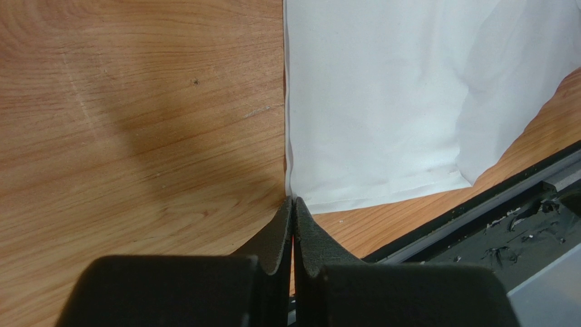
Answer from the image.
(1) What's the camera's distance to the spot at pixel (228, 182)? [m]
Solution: About 0.135 m
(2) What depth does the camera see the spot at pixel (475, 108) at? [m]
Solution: About 0.182 m
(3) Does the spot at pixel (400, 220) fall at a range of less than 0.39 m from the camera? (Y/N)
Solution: Y
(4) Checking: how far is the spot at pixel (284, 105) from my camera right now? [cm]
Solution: About 13.0 cm
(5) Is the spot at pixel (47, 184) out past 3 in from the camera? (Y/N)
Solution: Y
